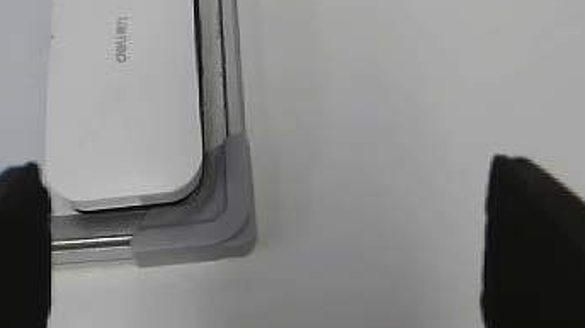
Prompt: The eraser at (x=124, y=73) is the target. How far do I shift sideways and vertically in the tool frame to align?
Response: It's 2.1 inches to the left and 3.1 inches down in the gripper's frame.

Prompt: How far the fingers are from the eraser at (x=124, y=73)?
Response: I estimate 8.8 inches.

